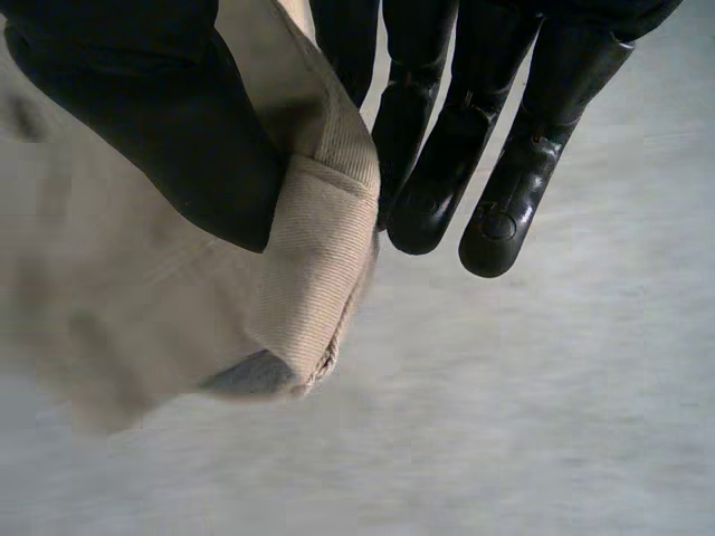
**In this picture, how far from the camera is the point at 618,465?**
Estimated at 25.7 in.

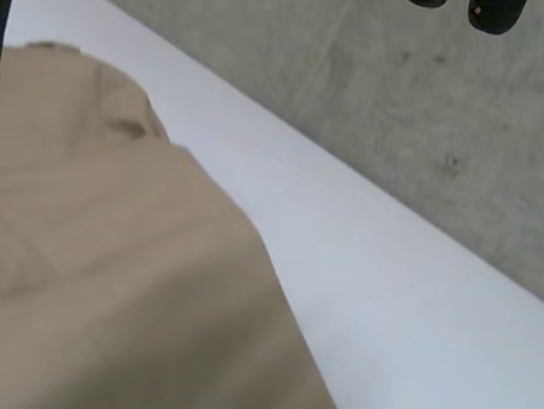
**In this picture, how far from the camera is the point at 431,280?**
Estimated at 22.4 in.

